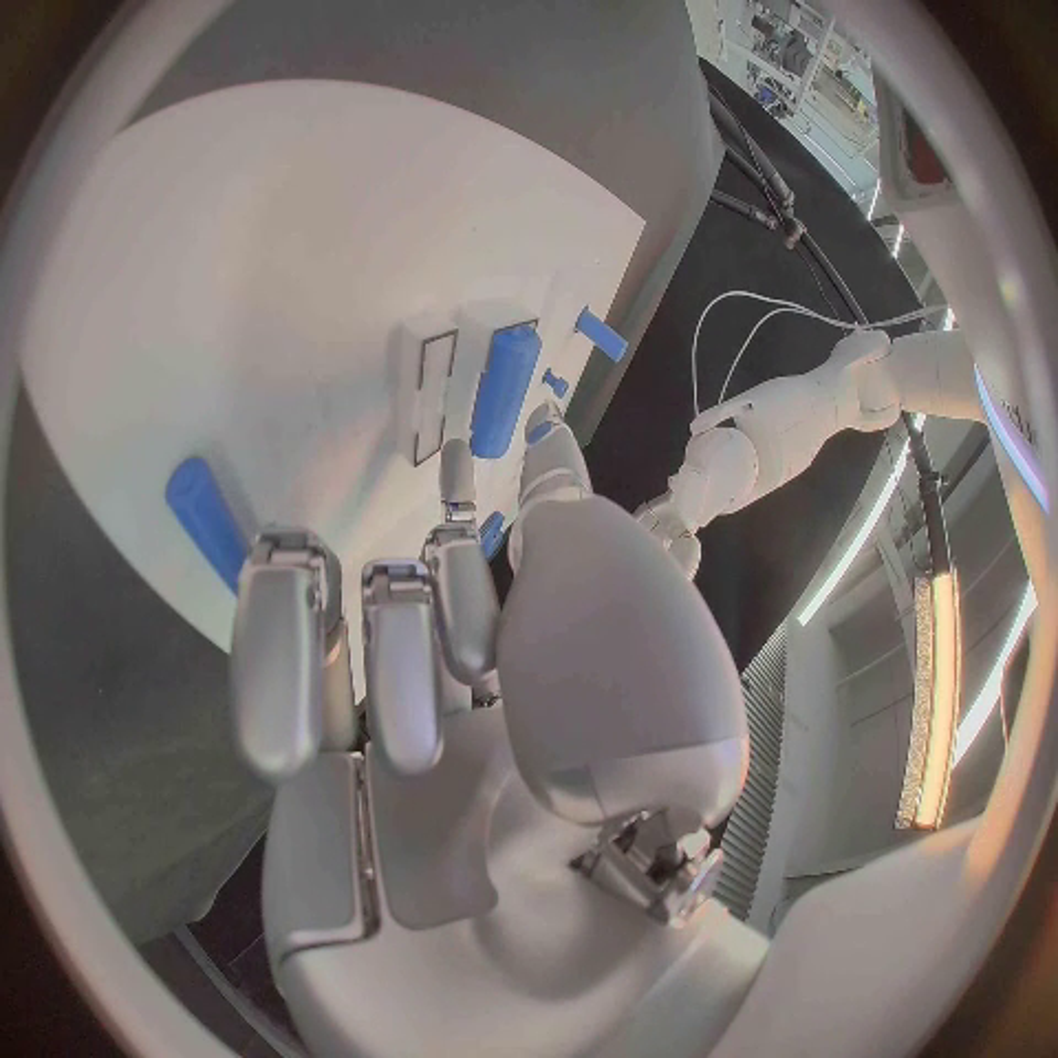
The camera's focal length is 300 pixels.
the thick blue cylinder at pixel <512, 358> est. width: 2.3 cm
